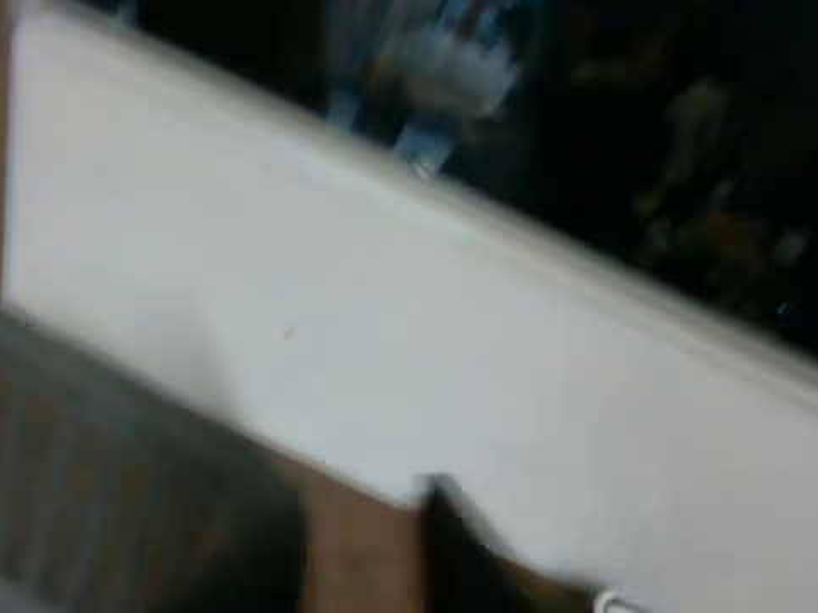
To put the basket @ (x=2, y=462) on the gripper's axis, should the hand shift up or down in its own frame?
down
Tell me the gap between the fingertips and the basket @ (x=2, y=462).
approximately 40.6 centimetres
